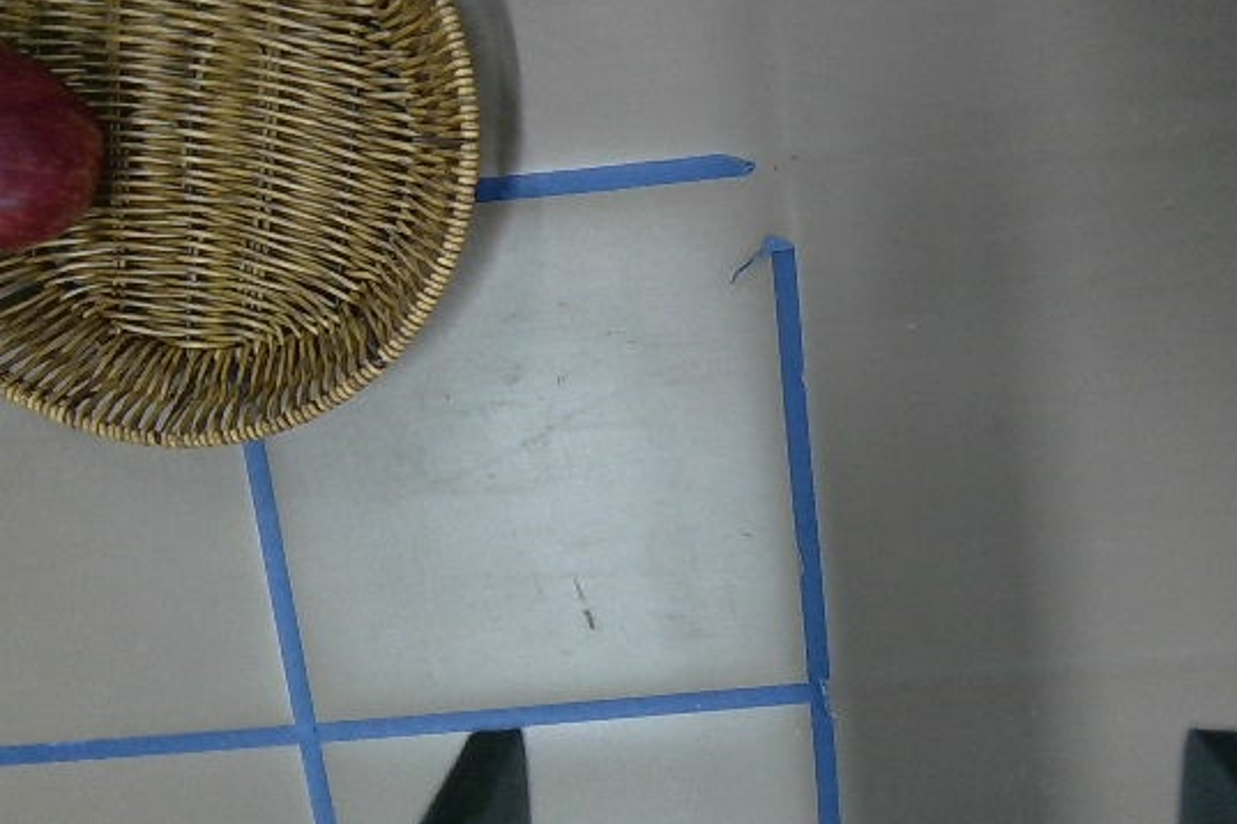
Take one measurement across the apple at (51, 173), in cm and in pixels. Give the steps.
True size ≈ 6.1 cm
Edge pixels: (51, 72), (51, 238)
Size in the image = 238 - 72 = 166 px
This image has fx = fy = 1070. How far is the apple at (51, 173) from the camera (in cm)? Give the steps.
Distance = focal length * true size / size in the image = 1070 * 6.1 / 166 = 39.3 cm
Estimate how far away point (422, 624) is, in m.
0.480
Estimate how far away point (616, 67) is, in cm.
43.4
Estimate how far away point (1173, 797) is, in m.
0.493
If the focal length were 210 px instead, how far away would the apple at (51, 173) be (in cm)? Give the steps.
Distance = focal length * true size / size in the image = 210 * 6.1 / 166 = 7.7 cm
